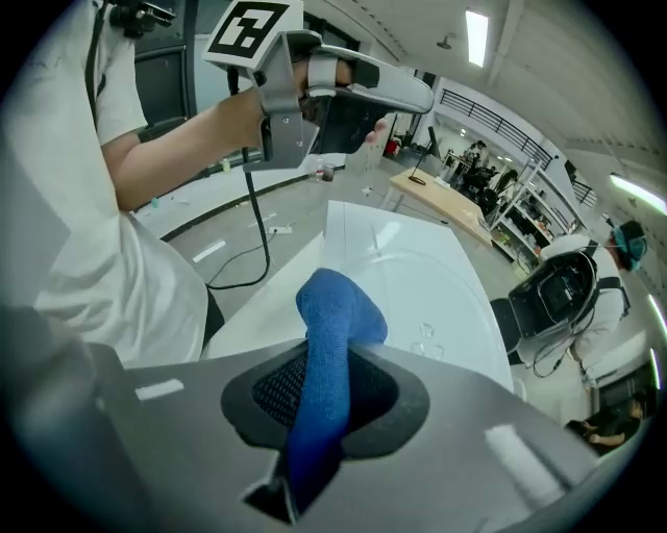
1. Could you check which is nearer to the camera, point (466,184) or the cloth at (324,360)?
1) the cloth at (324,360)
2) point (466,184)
1) the cloth at (324,360)
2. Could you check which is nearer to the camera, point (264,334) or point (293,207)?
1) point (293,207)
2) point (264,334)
2) point (264,334)
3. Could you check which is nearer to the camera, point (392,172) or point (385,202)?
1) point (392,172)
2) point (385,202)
2) point (385,202)
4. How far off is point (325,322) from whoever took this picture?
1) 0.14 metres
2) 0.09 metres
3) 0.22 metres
2) 0.09 metres
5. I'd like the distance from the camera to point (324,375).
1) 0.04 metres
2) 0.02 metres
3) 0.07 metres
3) 0.07 metres
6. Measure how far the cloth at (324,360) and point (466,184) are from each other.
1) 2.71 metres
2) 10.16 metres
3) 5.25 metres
3) 5.25 metres
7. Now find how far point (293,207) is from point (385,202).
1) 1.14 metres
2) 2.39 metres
1) 1.14 metres
